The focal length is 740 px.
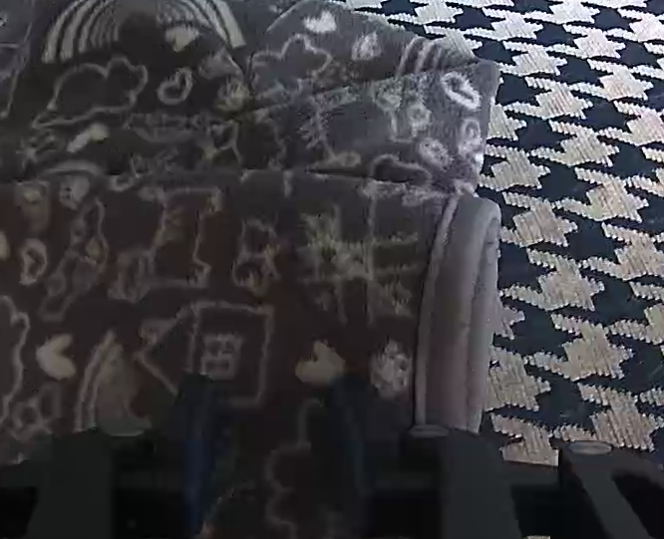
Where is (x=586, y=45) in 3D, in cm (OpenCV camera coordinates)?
(9.4, -8.0, 25.0)

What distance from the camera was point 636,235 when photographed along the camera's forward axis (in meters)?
0.204

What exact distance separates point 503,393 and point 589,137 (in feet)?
0.304

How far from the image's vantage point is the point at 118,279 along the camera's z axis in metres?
0.194

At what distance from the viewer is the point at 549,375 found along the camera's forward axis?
7.34 inches

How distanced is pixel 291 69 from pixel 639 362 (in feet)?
0.492

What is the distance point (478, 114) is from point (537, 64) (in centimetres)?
4.4

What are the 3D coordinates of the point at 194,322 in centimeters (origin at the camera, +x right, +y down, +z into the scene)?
(-3.3, 1.3, 17.8)

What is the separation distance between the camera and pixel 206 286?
0.595ft

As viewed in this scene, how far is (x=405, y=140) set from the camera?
0.213 metres

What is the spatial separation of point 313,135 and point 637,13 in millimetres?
142

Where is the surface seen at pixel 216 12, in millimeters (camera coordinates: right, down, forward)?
(-42, -96, 264)

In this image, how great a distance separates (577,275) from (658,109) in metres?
0.073

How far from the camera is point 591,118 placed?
0.760ft

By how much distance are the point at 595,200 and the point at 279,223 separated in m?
0.098

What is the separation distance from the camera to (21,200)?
0.222 metres

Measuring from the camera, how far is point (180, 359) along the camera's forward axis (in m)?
0.176

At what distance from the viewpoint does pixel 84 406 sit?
0.606 ft
